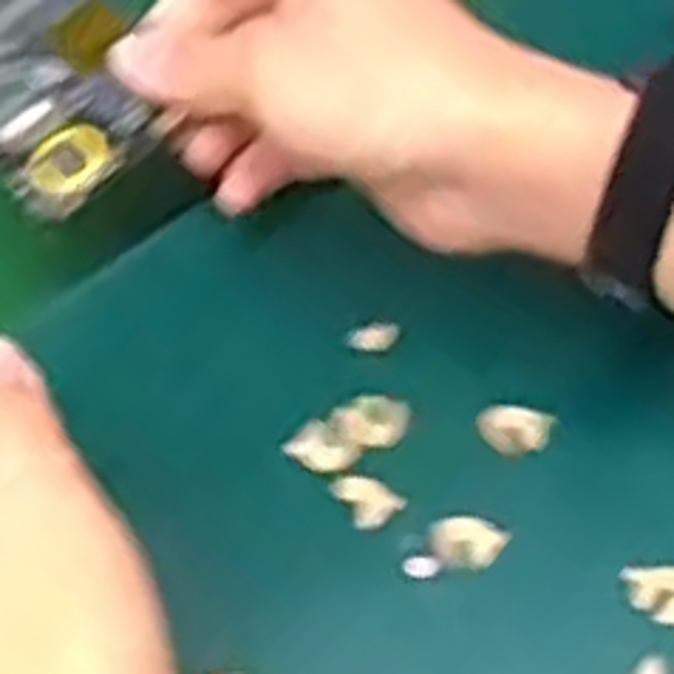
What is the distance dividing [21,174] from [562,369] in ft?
0.58

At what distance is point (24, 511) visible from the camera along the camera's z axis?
0.38 m

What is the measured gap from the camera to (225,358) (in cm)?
51.4

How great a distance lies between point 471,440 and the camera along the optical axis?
19.51 inches

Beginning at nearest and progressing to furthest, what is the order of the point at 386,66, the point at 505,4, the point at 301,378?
the point at 386,66 → the point at 301,378 → the point at 505,4

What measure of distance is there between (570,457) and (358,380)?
0.07 metres

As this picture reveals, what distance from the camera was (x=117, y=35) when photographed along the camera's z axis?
52.5 centimetres

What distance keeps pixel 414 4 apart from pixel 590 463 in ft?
0.48

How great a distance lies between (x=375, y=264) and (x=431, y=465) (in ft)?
0.24

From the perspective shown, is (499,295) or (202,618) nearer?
(202,618)

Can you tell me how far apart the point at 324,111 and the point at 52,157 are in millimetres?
102

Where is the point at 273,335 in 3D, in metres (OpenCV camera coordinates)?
(-0.020, 0.000, 0.518)

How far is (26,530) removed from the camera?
0.38 m

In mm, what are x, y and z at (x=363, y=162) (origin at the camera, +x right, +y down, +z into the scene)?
(8, -48, 454)

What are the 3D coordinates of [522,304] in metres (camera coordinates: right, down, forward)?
(0.059, -0.010, 0.514)

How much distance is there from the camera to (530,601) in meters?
0.47

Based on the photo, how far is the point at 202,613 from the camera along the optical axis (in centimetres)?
46.8

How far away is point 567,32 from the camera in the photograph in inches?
30.66

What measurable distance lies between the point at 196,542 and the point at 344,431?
0.06 meters

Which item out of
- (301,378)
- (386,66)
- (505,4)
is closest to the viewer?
(386,66)

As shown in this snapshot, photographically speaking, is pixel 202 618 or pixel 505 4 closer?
pixel 202 618

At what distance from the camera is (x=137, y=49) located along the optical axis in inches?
20.20

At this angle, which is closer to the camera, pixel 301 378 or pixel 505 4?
pixel 301 378
